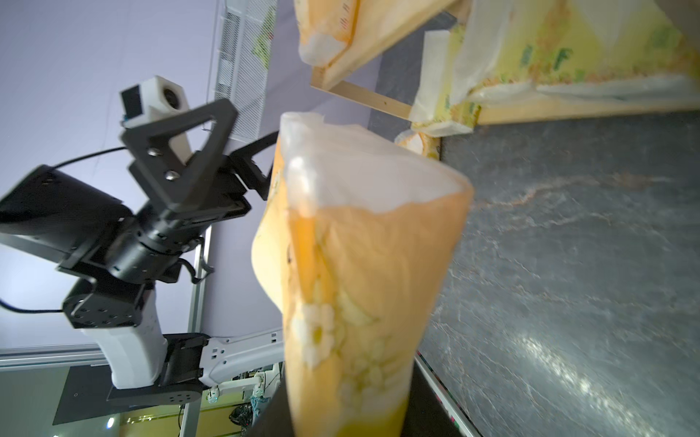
Prompt: Taking depth into account, what's the distance between pixel <586, 144> and pixel <527, 153>?
Response: approx. 5.3 centimeters

Prompt: Pixel <431, 134> or pixel <586, 144>: which one is farther away from the camera?
Response: pixel <431, 134>

Prompt: Estimate the distance from the camera to pixel <443, 389>.
Response: approx. 34.7 centimeters

Prompt: Pixel <284, 81> vs pixel <527, 153>: is the first one nearer the camera?
Response: no

Prompt: What distance is pixel <552, 58> from the camera at?
Response: approx. 20.7 centimeters

Prompt: How much distance separates the camera from pixel <467, 406>?
Response: approx. 31.1 centimeters

